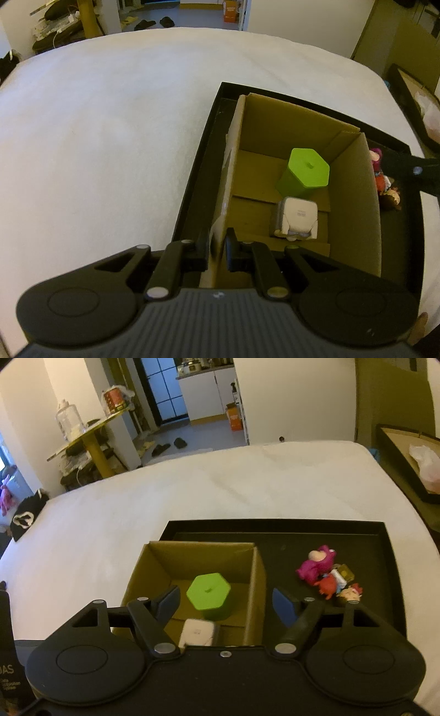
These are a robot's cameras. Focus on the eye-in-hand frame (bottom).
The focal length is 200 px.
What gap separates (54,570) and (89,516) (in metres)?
0.219

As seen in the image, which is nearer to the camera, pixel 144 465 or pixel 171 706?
pixel 171 706

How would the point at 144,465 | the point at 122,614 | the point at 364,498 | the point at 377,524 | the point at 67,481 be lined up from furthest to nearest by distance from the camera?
the point at 144,465
the point at 67,481
the point at 364,498
the point at 377,524
the point at 122,614

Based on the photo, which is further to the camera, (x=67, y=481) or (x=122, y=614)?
(x=67, y=481)

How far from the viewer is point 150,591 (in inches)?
10.50

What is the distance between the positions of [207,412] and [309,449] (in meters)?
2.222

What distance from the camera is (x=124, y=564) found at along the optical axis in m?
0.391

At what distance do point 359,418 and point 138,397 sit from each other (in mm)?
2896

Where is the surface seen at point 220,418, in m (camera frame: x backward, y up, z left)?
(-2.287, 1.533, 0.070)

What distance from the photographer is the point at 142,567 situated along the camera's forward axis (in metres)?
0.255

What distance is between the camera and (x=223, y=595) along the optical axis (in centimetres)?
24.2

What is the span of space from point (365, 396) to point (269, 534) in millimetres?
1437

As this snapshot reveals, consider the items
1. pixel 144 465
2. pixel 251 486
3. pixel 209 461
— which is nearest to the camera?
pixel 251 486

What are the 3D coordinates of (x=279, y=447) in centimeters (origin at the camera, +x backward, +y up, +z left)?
(-58.7, 28.9, -16.9)

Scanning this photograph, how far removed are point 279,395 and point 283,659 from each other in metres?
1.562

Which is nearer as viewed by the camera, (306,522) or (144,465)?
(306,522)

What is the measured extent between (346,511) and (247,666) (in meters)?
0.404

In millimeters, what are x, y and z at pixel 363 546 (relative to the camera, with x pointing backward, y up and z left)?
(-295, -12, -234)

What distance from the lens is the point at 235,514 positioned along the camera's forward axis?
0.425 meters

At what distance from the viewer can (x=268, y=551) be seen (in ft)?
1.095

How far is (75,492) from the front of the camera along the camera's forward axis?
0.773 m

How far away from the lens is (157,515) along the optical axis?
0.477 meters

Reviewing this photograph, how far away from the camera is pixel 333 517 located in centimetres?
36.1
